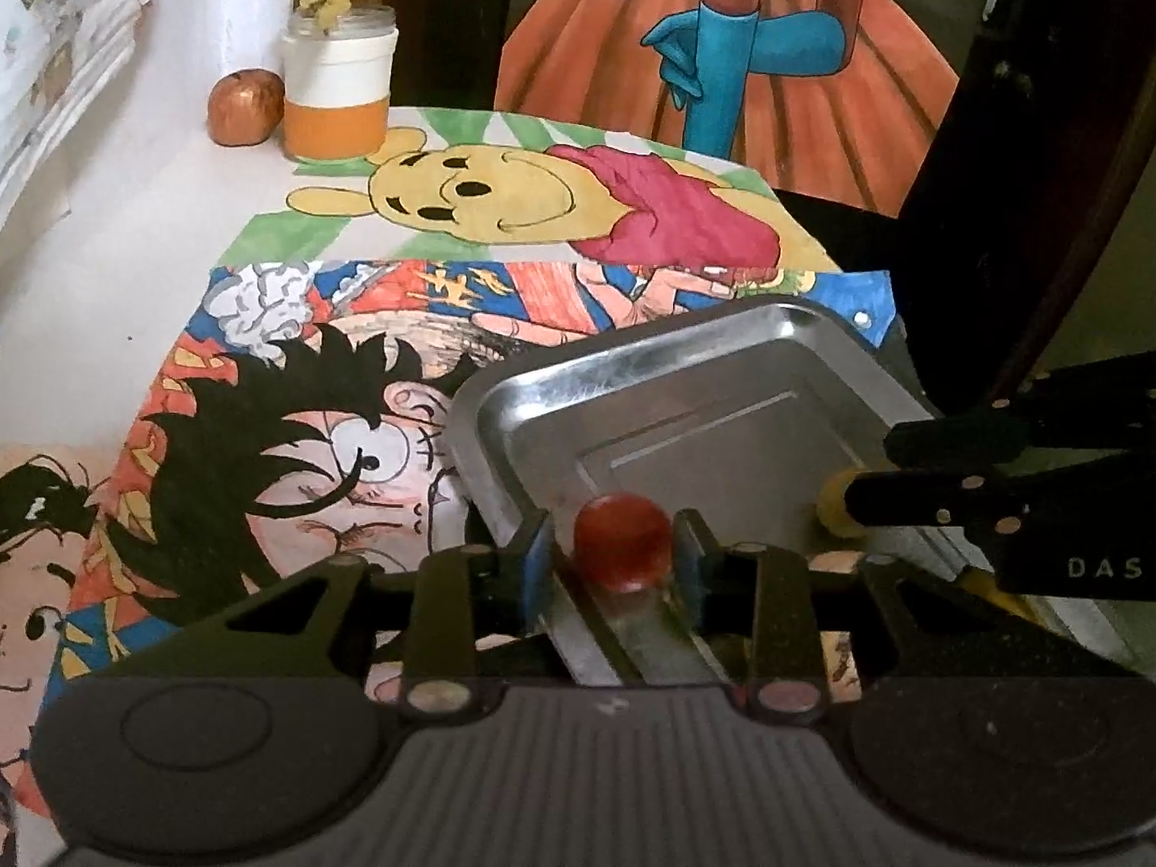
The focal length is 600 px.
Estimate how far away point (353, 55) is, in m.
0.32
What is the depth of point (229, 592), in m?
0.14
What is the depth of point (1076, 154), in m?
0.56
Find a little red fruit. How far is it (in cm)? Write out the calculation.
Pixel: (619, 530)
Endpoints: (622, 493), (622, 592)
Apparent size = 592 - 493 = 99 px
Physical size: about 3.0 cm
Distance from the camera = focal length * physical size / apparent size = 600 * 3.0 / 99 = 18.2 cm
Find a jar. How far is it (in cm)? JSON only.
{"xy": [337, 72], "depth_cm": 32.1}
